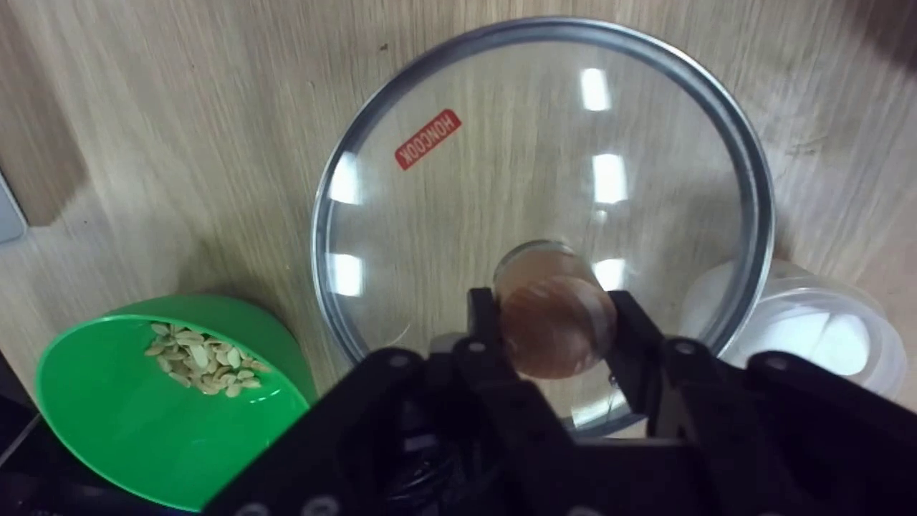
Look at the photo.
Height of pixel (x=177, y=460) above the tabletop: 48 millimeters
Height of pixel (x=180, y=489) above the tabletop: 63 millimeters
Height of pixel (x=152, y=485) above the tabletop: 64 millimeters
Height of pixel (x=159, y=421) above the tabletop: 31 millimeters
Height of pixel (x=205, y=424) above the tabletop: 26 millimeters
